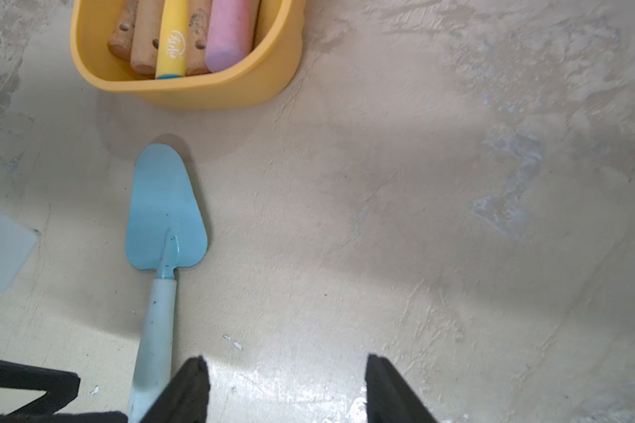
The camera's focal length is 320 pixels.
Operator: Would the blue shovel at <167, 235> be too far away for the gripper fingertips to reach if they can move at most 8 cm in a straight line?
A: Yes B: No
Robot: A: Yes
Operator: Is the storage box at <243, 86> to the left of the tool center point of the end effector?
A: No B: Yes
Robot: B: Yes
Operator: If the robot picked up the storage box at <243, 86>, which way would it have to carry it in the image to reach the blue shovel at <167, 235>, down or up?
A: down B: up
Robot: A: down
